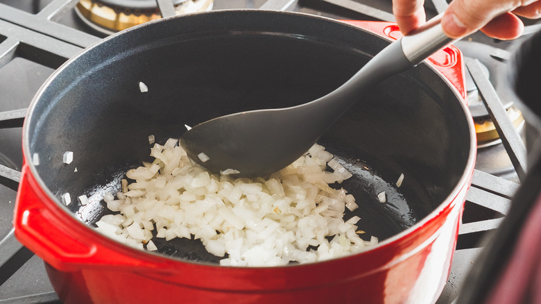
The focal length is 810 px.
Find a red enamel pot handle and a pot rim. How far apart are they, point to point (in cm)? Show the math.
Red enamel pot handle: pixel (68, 230), depth ≈ 40.7 cm
Pot rim: pixel (155, 255), depth ≈ 39.3 cm
Gap across the image ≈ 4.7 cm
Depth gap = 40.7 - 39.3 = 1.4 cm
Total distance = √(gap across the image² + depth gap²) = √(4.7² + 1.4²) = 4.9 cm
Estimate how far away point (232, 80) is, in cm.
59.2
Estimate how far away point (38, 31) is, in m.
0.621
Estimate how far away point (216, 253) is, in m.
0.527
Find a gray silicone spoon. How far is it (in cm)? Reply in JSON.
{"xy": [293, 123], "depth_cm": 53.6}
